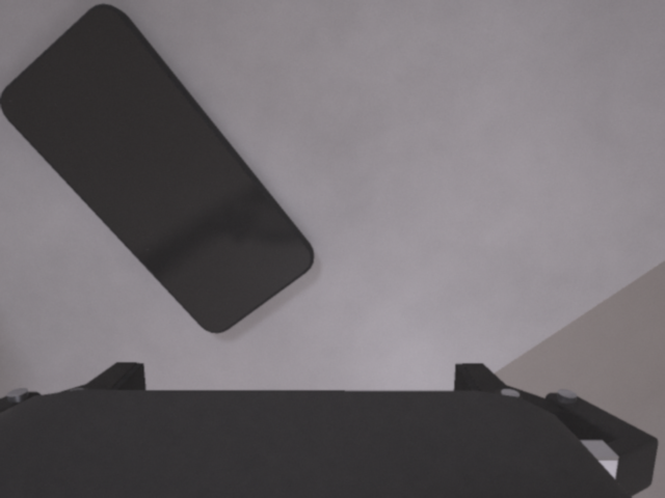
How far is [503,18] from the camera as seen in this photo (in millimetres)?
204

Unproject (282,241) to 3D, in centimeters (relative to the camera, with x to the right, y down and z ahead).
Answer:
(-2.6, -0.4, 22.2)

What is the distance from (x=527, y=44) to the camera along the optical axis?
0.207 metres

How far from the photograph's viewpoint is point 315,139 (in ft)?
0.711

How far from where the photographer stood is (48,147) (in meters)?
0.206

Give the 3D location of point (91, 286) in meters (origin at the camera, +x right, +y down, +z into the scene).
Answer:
(-0.134, 0.021, 0.235)

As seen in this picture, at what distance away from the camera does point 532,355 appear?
1.044 meters

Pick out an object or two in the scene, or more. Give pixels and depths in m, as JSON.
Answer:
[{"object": "phone", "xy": [156, 169], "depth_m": 0.211}]

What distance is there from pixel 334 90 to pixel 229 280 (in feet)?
0.369

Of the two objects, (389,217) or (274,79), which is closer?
(274,79)

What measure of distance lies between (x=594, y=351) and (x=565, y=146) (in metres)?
1.025

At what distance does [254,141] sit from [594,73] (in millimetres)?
174

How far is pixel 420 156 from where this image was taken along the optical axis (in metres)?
0.220

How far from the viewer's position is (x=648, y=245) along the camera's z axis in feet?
0.777

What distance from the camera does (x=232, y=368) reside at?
9.89 inches

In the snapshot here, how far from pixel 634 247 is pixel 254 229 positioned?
0.211 meters

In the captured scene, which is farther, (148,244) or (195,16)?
(148,244)
